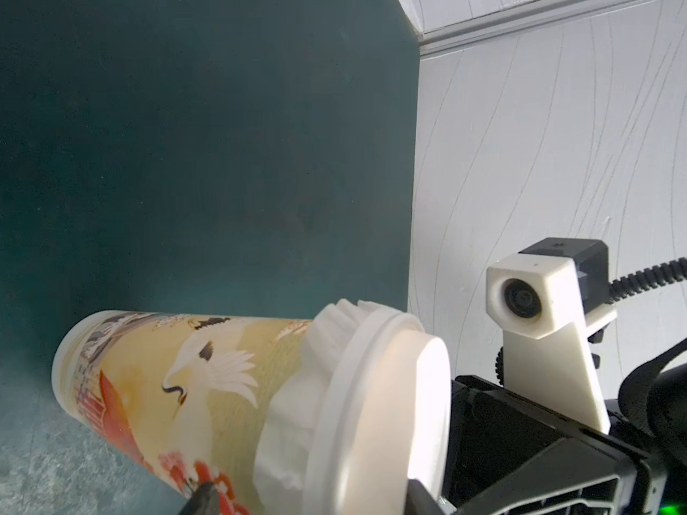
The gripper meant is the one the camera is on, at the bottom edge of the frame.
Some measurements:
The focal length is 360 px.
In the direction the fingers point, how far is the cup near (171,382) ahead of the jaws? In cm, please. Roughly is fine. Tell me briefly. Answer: Roughly 4 cm.
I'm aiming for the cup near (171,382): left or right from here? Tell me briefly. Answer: left
